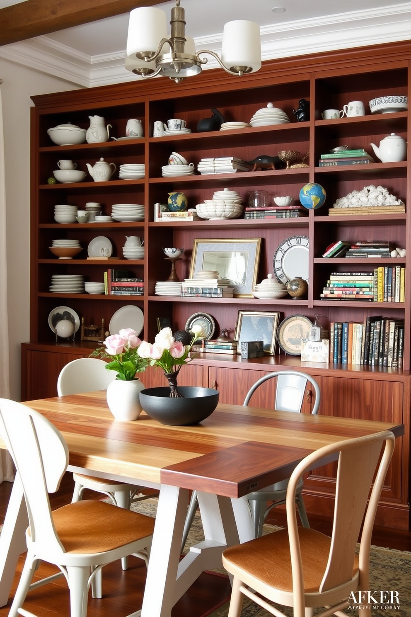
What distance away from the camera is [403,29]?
373 centimetres

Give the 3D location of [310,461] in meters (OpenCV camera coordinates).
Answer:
(0.25, 0.37, 1.56)

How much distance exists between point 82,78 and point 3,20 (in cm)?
106

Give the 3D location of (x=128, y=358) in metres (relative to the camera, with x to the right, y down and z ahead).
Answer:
(-0.29, 0.19, 2.45)

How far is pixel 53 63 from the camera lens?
4660 millimetres

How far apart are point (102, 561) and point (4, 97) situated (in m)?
3.57

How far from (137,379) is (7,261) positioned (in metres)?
2.49

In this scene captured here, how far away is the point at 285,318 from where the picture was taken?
4.12m

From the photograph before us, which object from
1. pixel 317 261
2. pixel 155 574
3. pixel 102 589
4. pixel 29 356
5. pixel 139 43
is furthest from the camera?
pixel 29 356

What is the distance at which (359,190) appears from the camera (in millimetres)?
3924

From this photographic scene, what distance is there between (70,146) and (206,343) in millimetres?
1739

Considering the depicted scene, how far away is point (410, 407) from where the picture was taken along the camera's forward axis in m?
3.32

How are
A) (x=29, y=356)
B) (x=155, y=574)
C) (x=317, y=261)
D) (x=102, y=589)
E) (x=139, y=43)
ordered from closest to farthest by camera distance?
1. (x=155, y=574)
2. (x=139, y=43)
3. (x=102, y=589)
4. (x=317, y=261)
5. (x=29, y=356)

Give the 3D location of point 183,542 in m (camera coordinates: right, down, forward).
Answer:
(-0.10, 1.06, 2.90)

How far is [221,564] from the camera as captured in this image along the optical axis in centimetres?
239

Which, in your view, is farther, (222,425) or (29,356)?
(29,356)

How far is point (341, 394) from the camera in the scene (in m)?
3.49

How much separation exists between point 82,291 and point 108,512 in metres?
2.81

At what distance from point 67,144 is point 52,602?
10.4 feet

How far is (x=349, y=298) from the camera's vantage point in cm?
372

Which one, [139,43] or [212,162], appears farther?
[212,162]

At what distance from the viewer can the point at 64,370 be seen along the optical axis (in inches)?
121

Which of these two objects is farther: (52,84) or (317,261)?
(52,84)
